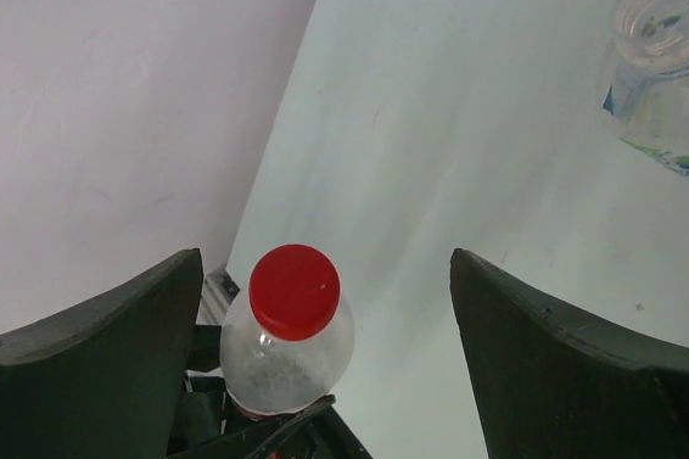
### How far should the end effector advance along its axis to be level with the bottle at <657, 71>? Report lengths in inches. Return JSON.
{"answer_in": 2.4}

